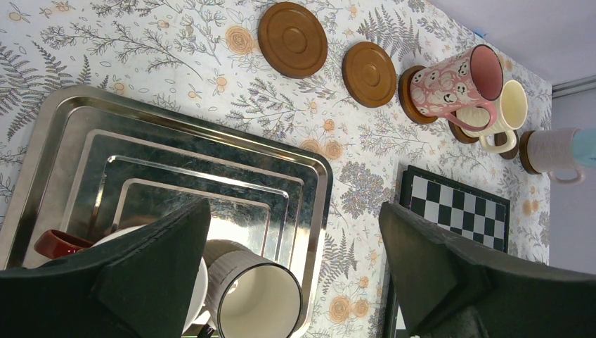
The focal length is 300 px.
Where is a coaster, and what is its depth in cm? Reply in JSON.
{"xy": [292, 38], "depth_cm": 43.7}
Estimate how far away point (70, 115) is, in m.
0.310
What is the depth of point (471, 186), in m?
0.626
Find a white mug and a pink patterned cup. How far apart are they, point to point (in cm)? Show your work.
White mug: at (253, 302), depth ≈ 34.3 cm
Pink patterned cup: at (456, 84), depth ≈ 45.9 cm
Difference in the image plane ≈ 40.6 cm
Depth difference = 45.9 - 34.3 = 11.6 cm
Straight-line distance = √(difference in the image plane² + depth difference²) = √(40.6² + 11.6²) = 42.2 cm
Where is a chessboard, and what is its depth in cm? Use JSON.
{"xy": [466, 210], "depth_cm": 57.8}
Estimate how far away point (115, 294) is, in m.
0.073
